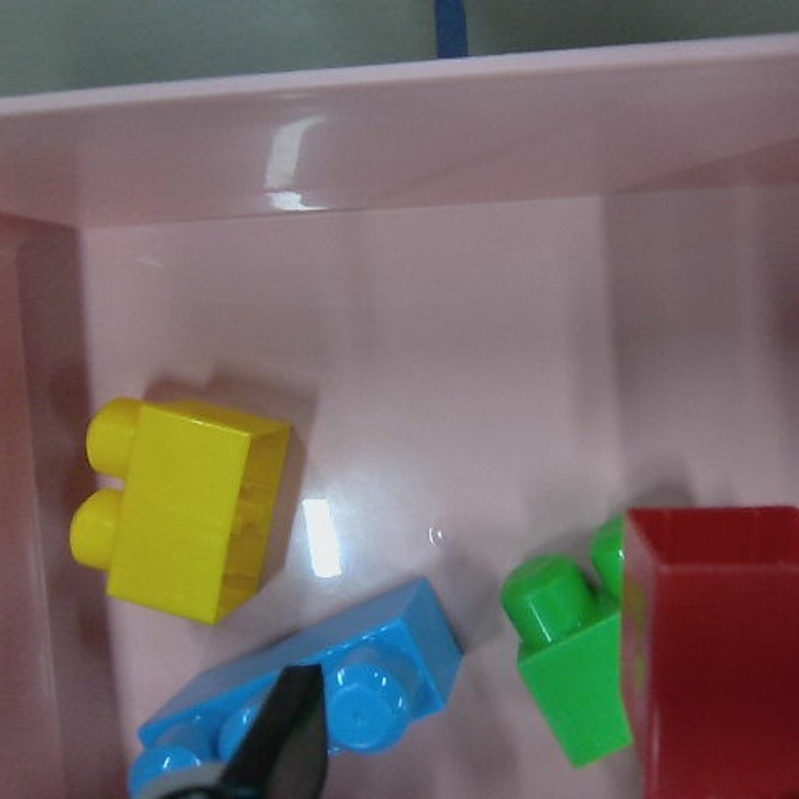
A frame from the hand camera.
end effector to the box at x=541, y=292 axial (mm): 107
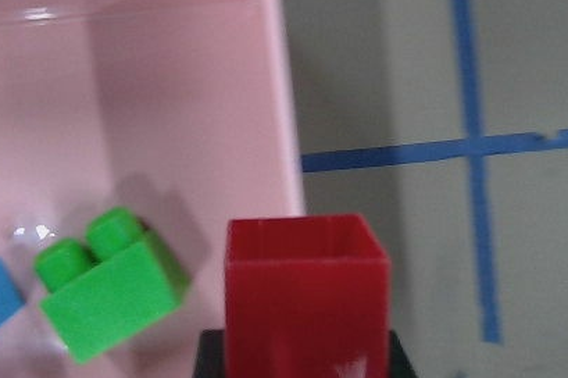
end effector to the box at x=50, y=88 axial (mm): 173
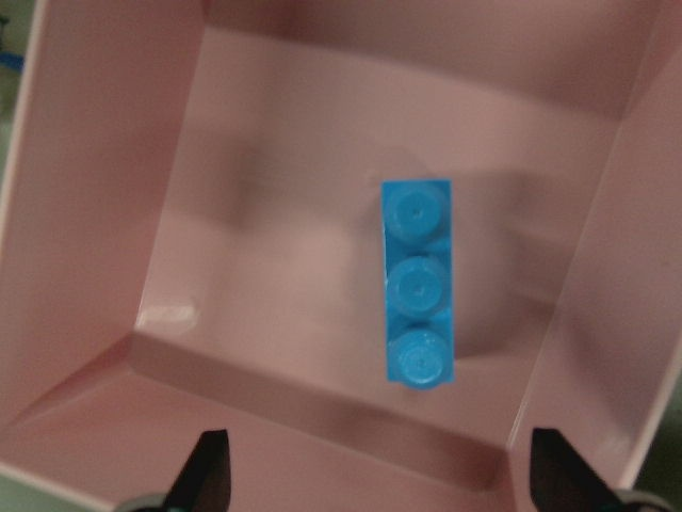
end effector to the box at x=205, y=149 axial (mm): 128
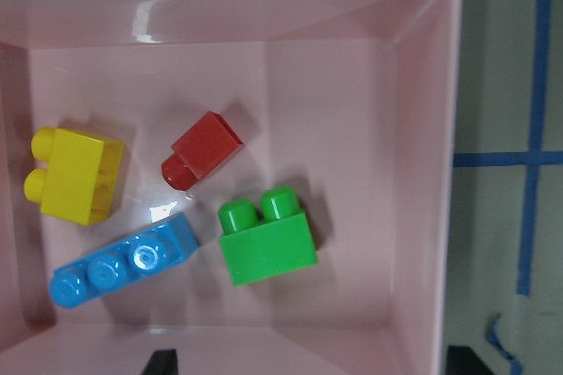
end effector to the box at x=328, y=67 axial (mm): 176
